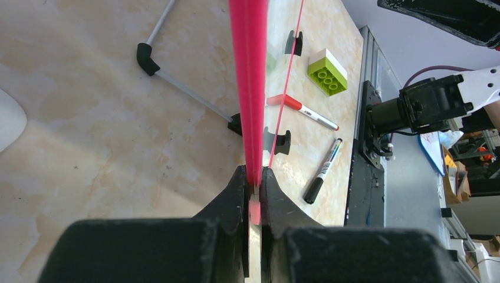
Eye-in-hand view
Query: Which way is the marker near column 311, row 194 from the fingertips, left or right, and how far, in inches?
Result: Right by 2.8in
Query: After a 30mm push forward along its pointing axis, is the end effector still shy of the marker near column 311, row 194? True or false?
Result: True
